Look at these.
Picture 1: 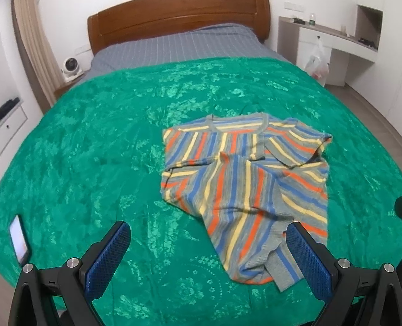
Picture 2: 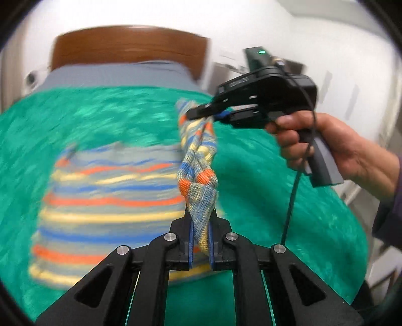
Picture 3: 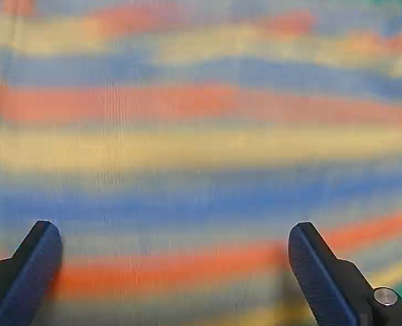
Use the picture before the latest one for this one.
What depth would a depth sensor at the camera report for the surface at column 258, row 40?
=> Close to 158.2 cm.
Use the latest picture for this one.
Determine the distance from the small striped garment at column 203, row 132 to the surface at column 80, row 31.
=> The distance is about 10.4 cm.
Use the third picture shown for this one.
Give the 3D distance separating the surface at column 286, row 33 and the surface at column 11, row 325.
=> Just about 25.0 cm.
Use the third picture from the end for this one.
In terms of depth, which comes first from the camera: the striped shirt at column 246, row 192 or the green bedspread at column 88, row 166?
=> Closer: the striped shirt
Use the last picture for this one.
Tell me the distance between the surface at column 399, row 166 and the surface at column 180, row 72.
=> It comes to 15.8 cm.
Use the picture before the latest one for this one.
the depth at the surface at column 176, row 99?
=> 69.9 cm, roughly.
